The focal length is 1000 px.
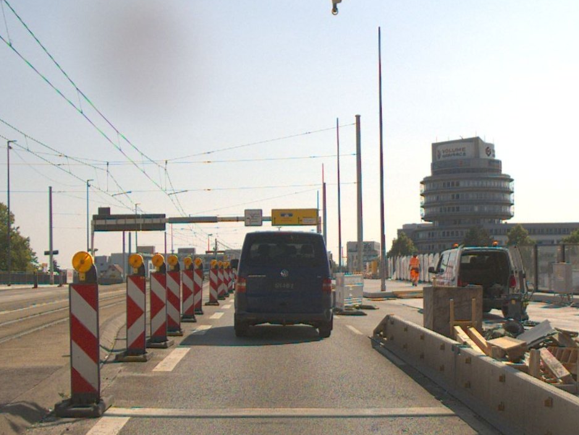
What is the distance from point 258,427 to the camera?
8.91 meters

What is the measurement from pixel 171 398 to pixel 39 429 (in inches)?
76.4

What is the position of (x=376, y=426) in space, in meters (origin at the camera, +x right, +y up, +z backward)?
(0.79, -1.82, -9.06)

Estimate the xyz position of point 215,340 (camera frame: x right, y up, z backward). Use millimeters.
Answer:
(-1348, -2143, -18313)

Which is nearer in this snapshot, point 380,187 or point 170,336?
point 170,336

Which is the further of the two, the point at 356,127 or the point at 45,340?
the point at 356,127

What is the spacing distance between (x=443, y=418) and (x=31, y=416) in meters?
3.81

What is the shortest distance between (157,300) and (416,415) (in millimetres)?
7980

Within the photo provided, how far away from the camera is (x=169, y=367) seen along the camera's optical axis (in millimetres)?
13647

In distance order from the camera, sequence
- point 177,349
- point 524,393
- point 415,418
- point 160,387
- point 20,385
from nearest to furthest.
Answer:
point 524,393 → point 415,418 → point 20,385 → point 160,387 → point 177,349

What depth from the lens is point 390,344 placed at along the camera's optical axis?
16.9 meters

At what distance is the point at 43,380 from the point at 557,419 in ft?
19.5

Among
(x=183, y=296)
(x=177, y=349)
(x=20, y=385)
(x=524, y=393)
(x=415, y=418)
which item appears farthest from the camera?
(x=183, y=296)

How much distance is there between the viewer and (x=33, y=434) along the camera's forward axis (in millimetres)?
9029

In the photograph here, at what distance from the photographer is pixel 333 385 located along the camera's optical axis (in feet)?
39.0

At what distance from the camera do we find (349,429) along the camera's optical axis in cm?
884

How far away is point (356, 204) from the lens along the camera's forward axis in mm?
59000

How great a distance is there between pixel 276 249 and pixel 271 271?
15.5 inches

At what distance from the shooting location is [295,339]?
18498mm

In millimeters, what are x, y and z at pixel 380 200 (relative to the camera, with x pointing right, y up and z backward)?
(4393, 772, -47884)

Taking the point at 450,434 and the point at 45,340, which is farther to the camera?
the point at 45,340

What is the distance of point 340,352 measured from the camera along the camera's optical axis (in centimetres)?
1587

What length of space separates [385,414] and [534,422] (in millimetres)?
1952
